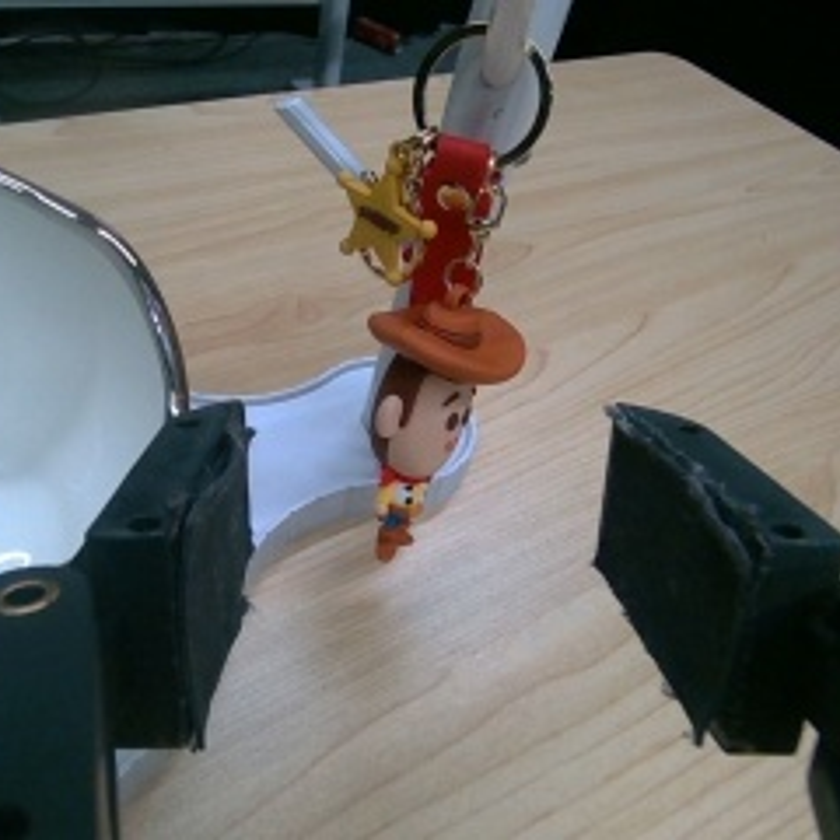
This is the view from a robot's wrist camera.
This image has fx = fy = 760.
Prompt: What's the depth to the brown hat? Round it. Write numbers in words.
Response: Eighteen centimetres

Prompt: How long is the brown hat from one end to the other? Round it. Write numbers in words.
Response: Three centimetres

